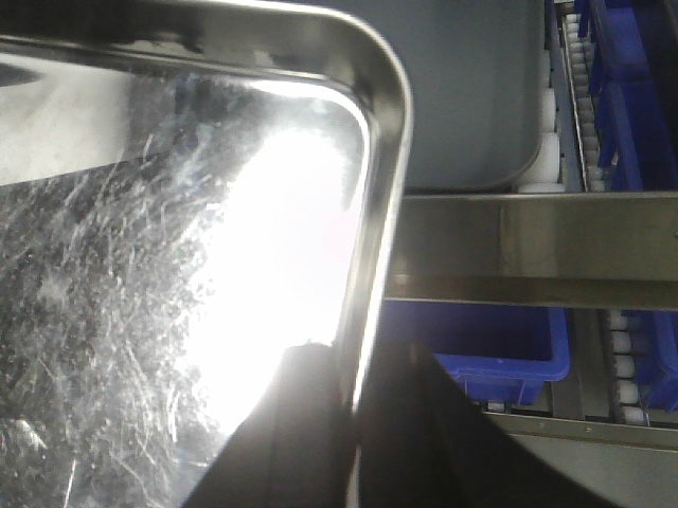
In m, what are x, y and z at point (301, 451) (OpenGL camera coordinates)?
(-0.006, -0.032, -0.078)

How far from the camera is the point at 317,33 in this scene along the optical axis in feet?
0.50

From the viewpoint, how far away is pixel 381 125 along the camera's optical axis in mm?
155

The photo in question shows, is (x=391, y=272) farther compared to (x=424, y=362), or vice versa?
(x=391, y=272)

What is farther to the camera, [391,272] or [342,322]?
[391,272]

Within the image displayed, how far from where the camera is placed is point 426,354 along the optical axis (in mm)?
100

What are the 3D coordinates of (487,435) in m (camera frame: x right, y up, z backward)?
(0.021, -0.028, -0.075)

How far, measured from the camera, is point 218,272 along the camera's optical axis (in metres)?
0.15

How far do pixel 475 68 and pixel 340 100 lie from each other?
0.19 metres

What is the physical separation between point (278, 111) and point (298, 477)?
0.11 m

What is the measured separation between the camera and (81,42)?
17.8cm

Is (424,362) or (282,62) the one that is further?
(282,62)

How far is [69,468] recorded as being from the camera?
0.14 meters

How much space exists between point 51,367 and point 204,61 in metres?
0.10

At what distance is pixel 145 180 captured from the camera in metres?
0.16

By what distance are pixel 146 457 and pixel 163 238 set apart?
60mm

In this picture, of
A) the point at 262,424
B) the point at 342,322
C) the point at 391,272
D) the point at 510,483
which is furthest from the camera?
the point at 391,272

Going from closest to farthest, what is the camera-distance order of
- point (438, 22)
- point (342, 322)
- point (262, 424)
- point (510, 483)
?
point (510, 483) → point (262, 424) → point (342, 322) → point (438, 22)

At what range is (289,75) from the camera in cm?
16.2

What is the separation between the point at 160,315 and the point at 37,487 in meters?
0.06

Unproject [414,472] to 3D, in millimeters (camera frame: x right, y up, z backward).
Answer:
(11, -33, -75)

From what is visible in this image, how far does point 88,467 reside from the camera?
14.2 cm
